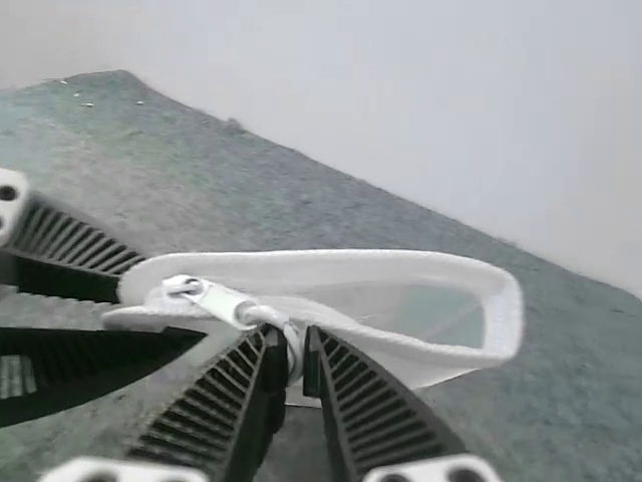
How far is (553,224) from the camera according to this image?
1.790 ft

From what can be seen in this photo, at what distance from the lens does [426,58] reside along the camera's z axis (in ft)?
1.687

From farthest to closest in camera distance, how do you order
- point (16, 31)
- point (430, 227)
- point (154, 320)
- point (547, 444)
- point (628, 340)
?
point (16, 31) > point (430, 227) > point (628, 340) > point (547, 444) > point (154, 320)

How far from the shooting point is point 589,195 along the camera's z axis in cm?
51.0

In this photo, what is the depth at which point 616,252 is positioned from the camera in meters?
0.529

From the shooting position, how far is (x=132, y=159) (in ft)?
1.839

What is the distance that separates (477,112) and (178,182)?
35.8 cm

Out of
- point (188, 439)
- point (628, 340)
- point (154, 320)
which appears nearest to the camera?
point (188, 439)

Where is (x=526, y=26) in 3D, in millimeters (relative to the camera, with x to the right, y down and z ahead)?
(195, -215, 454)

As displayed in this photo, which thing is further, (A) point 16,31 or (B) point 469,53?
(A) point 16,31

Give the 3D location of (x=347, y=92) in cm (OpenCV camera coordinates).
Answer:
(2.1, -19.0, 58.1)

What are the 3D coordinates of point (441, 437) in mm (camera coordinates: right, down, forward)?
(21, 37, 87)

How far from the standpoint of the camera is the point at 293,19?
56.5 centimetres

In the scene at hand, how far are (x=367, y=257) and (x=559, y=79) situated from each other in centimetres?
42.4

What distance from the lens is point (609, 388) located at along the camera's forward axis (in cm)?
42.1

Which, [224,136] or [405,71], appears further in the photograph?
[224,136]

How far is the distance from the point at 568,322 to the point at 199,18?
60.7 cm

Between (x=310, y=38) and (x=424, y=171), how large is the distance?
220 millimetres

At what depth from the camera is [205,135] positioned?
0.648 m

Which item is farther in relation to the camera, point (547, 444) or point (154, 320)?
point (547, 444)

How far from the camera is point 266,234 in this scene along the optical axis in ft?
1.610

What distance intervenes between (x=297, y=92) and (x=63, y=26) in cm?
46.8

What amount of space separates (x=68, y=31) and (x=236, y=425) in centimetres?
89.4
